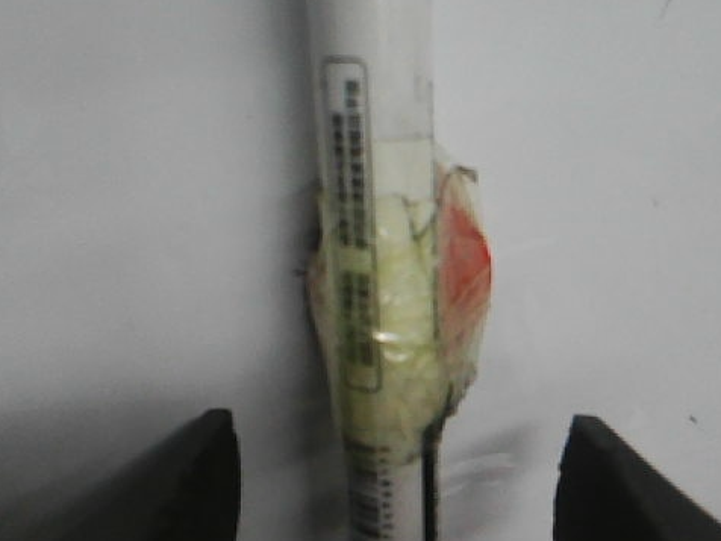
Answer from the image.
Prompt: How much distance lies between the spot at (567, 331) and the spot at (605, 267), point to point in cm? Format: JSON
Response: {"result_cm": 1.4}

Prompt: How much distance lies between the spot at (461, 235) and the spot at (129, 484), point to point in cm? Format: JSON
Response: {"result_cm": 5.5}

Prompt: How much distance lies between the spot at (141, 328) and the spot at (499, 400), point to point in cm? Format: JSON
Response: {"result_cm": 6.6}

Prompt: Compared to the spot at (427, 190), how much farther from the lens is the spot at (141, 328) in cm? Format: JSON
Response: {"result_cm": 2.5}

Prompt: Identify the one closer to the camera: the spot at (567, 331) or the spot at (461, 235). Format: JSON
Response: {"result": "spot at (461, 235)"}

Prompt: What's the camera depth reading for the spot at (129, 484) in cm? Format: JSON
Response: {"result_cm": 9.1}

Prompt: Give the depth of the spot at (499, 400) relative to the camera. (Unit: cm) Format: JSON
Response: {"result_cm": 14.0}

